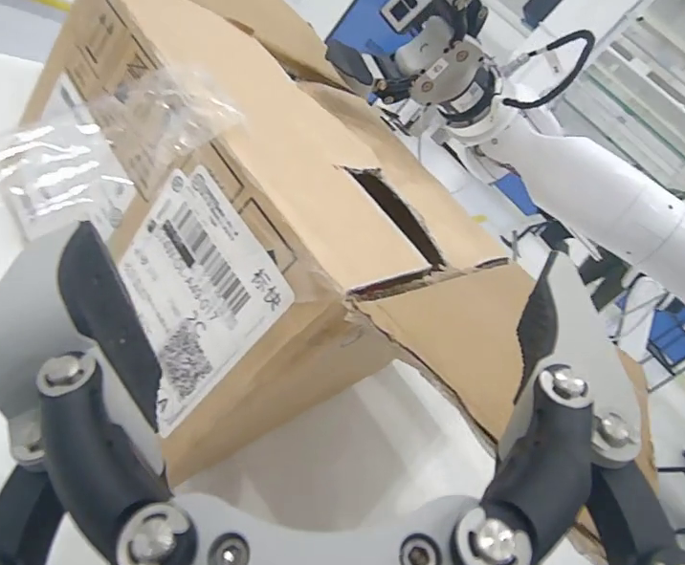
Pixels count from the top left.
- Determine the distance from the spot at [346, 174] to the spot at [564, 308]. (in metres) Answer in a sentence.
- I'd say 0.154 m.
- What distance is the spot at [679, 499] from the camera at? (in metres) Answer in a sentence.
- That's 2.819 m.
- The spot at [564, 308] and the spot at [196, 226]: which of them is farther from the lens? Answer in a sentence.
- That would be the spot at [196, 226].
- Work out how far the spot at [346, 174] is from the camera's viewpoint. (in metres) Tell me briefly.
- Maybe 0.240 m.
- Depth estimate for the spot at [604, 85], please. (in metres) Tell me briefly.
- 6.918 m from the camera.
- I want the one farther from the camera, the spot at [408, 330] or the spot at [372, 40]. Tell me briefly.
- Looks like the spot at [372, 40].
